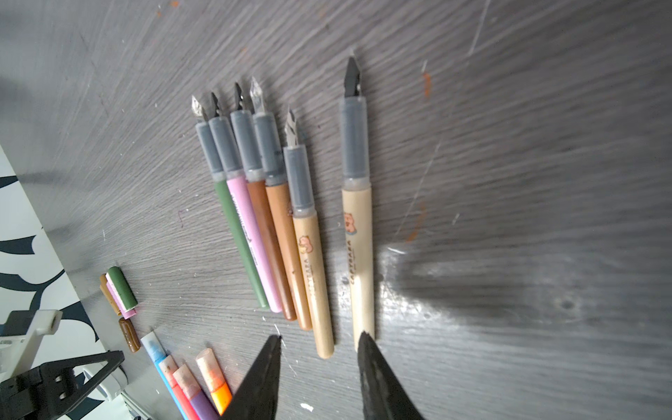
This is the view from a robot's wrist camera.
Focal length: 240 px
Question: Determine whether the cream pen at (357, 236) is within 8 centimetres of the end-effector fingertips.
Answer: yes

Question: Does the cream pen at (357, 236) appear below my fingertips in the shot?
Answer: no

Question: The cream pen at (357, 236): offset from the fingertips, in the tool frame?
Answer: right by 1.6 centimetres, then up by 3.7 centimetres, then forward by 1.9 centimetres

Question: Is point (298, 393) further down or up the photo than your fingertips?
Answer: down

